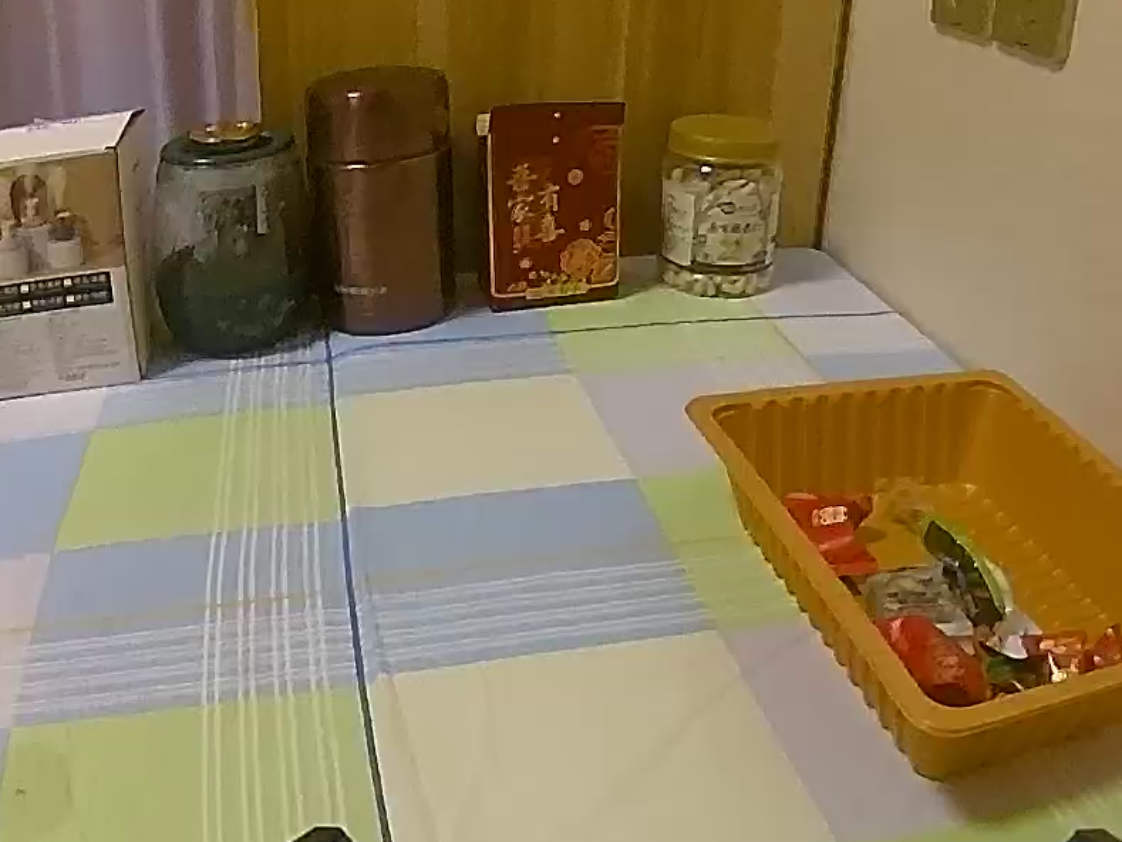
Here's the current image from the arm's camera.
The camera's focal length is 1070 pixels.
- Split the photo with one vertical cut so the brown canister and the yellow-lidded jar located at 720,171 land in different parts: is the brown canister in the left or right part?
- Left.
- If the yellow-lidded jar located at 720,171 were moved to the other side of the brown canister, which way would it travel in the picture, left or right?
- Left.
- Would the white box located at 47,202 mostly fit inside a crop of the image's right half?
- No.
